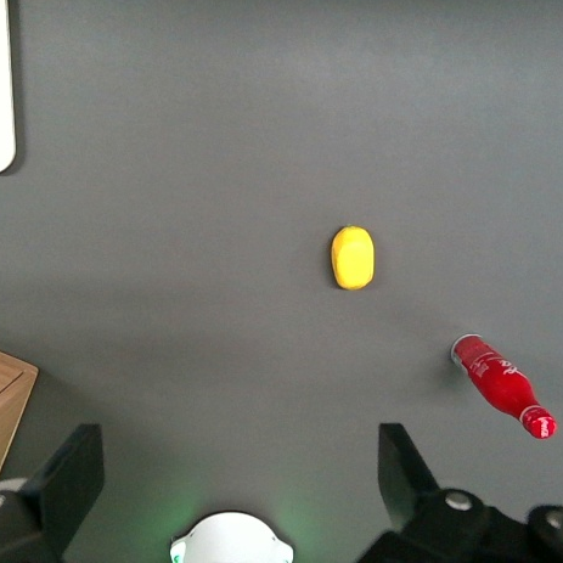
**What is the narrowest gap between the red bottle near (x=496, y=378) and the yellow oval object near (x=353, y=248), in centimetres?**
16

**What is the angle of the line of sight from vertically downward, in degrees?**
16

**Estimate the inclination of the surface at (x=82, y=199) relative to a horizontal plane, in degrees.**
0

